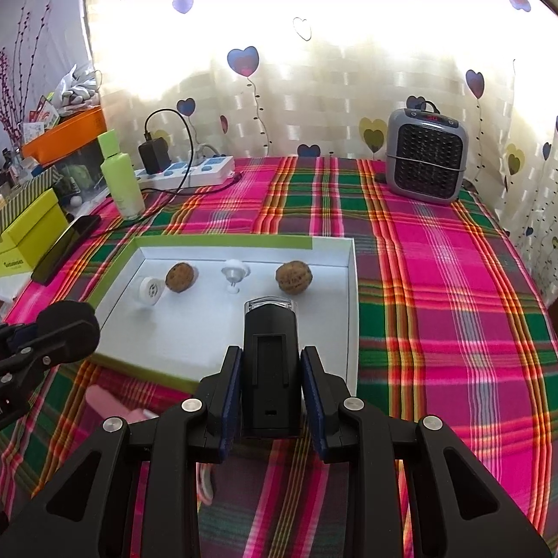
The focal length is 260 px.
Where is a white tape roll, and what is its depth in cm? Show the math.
Location: (151, 292)
Edges: (147, 306), (154, 277)
Apparent size = sqrt((154 - 147)**2 + (306 - 277)**2) = 30 px
Physical size ~ 2.8 cm
Depth = focal length * physical size / apparent size = 260 * 2.8 / 30 = 24.3 cm
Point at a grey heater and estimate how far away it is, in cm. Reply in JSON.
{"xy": [425, 158], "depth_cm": 27.6}
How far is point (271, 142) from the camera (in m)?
0.487
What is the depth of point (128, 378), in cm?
19.4
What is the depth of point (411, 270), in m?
0.239
